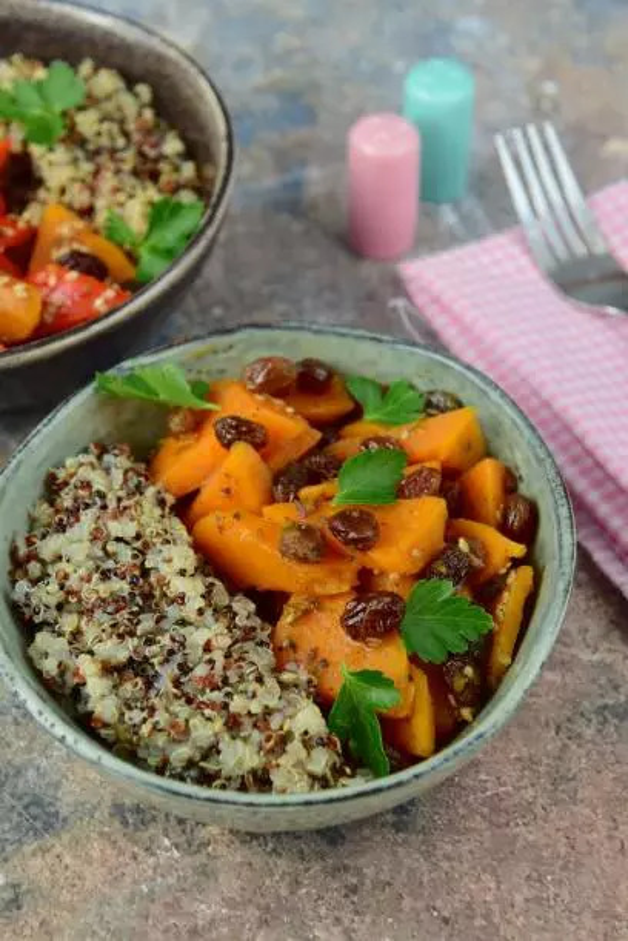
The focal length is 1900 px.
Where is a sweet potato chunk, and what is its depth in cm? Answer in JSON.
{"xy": [265, 558], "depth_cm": 47.0}
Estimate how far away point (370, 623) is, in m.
0.455
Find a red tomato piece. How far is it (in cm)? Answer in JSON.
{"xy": [73, 299], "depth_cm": 54.1}
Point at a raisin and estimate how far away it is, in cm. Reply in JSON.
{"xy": [373, 614], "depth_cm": 45.5}
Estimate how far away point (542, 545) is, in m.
0.481
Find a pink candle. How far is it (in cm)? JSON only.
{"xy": [382, 185], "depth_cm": 61.6}
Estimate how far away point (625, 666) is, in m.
0.515
